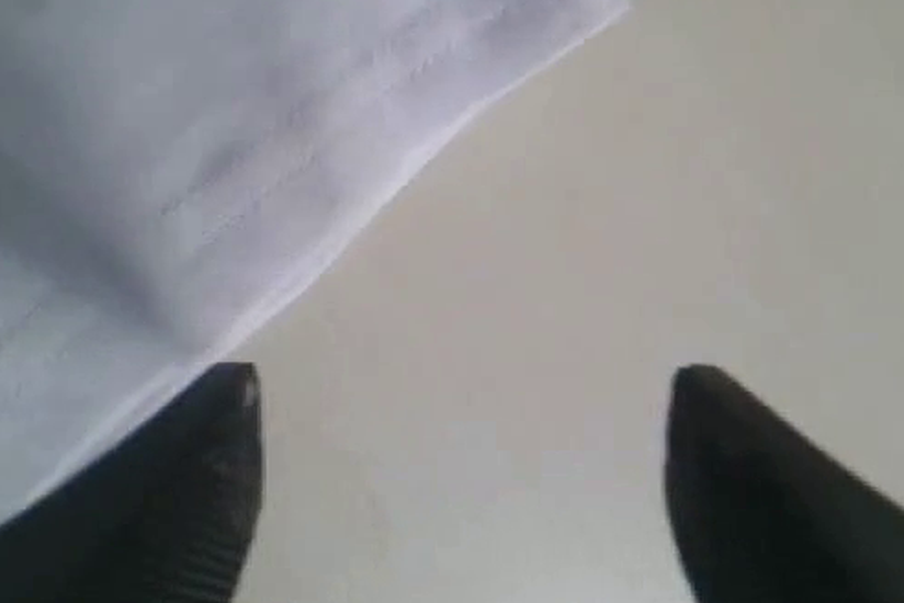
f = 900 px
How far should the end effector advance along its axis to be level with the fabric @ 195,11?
The fabric @ 195,11: 0.052 meters.
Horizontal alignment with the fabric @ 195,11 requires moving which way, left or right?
Left for the fabric @ 195,11.
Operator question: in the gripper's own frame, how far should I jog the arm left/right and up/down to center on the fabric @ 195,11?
You'd move 0.044 meters to the left and 0.045 meters up.
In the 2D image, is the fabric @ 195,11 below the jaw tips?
No.
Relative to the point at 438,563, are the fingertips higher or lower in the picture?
In the picture, the fingertips appear higher than the point at 438,563.
